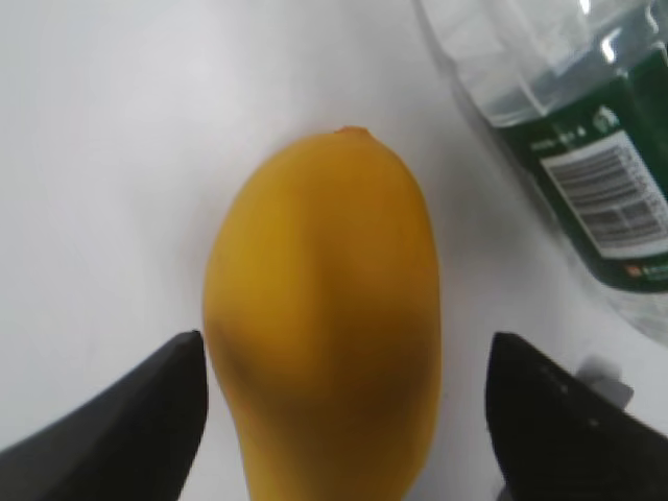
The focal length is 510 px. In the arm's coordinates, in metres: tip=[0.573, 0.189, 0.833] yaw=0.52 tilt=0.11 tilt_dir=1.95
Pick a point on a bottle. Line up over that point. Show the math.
Bottle: pixel (565, 77)
Spot straight below the gripper: (340, 293)
Error right in the image ≈ 0.047 m
Error up in the image ≈ 0.069 m
Image right, in the arm's axes = (cos(yaw), sin(yaw)) = (cos(0.52), sin(0.52)) = (0.868, 0.497)
Image up, in the arm's axes = (-sin(yaw), cos(yaw)) = (-0.497, 0.868)
Move = error right · image right + error up · image up = 0.047 · (0.868, 0.497) + 0.069 · (-0.497, 0.868) = (0.007, 0.083) m
New position = tip + move = (0.573, 0.189) + (0.007, 0.083) = (0.580, 0.272) m
Length of the move = √(0.007² + 0.083²) = 0.083 m
Lined up already (within 0.02 m)? 0.083 ≥ 0.02, so no
